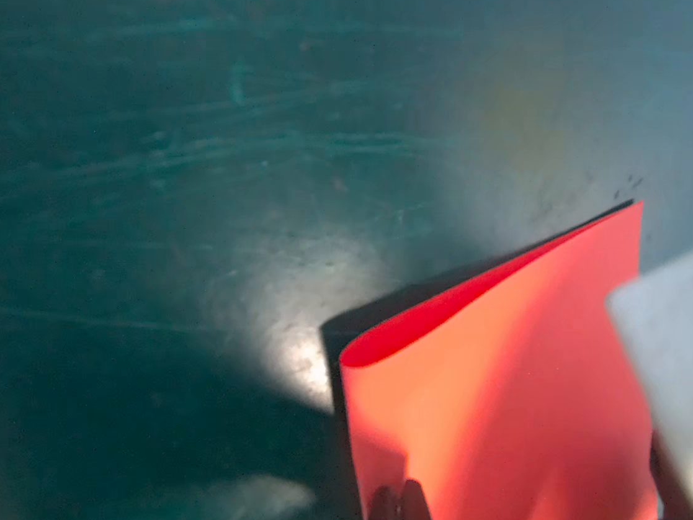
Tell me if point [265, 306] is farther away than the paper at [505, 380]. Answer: No
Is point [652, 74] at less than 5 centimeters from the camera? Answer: No
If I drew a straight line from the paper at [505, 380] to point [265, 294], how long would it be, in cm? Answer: About 6.8 centimeters.
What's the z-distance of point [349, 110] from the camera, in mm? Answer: About 70 millimeters.
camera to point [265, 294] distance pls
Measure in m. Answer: That's 0.073 meters.
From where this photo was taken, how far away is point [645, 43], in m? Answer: Somewhere near 0.093 meters.
